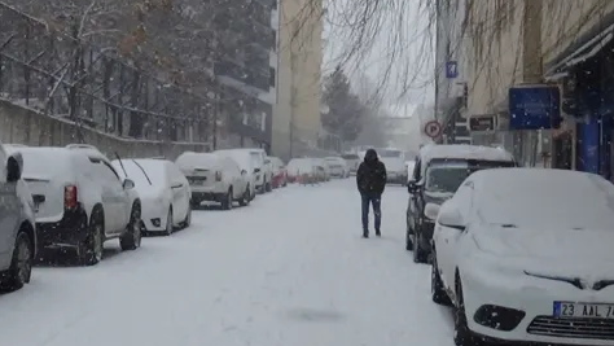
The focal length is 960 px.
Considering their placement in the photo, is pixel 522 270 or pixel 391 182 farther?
pixel 391 182

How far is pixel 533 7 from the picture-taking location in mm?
9819

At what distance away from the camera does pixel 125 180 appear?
15.7 meters

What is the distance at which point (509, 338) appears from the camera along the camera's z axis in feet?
25.1

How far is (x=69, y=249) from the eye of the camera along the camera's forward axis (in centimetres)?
1422

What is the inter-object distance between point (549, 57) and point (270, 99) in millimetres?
55824

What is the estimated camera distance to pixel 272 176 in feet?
151

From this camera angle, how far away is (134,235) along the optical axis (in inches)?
634

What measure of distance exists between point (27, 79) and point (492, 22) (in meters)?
18.7

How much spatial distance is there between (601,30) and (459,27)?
658 centimetres

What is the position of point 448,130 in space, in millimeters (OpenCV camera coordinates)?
(6491, -1961, 44667)

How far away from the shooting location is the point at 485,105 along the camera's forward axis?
112 feet

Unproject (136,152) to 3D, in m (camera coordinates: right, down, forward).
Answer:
(-6.37, -0.78, 35.67)

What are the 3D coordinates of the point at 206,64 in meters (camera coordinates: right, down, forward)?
(-4.38, -4.75, 41.80)

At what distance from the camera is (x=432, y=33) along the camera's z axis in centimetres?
880

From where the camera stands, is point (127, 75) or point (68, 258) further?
point (127, 75)

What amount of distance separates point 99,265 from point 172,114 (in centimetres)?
2903

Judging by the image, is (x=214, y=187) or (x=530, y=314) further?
(x=214, y=187)

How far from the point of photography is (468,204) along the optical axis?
30.8 ft

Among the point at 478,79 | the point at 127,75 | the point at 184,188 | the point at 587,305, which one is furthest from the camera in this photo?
the point at 127,75

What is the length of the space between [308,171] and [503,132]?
22.2 metres

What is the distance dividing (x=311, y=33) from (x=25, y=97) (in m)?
17.7

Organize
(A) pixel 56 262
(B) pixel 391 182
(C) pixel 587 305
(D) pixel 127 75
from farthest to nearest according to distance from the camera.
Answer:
(B) pixel 391 182 → (D) pixel 127 75 → (A) pixel 56 262 → (C) pixel 587 305
